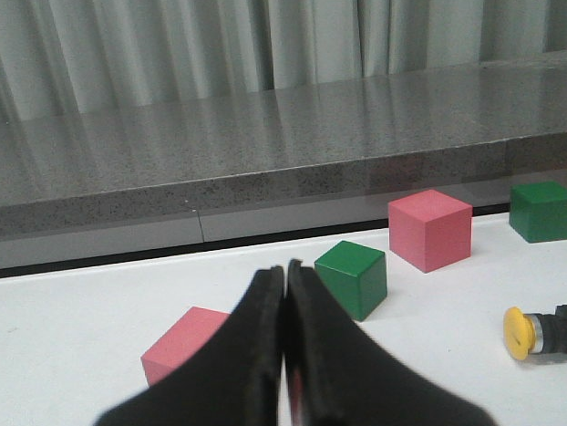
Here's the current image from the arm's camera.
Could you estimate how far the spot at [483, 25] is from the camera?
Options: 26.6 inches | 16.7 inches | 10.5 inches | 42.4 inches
42.4 inches
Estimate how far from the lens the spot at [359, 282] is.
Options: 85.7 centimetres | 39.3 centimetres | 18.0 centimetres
39.3 centimetres
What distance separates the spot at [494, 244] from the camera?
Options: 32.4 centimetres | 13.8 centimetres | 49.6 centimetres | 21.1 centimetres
49.6 centimetres
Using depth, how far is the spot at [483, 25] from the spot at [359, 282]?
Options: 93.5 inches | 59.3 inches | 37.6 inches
37.6 inches
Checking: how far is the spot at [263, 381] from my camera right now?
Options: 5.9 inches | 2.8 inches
2.8 inches
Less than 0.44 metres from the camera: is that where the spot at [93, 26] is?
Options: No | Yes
No
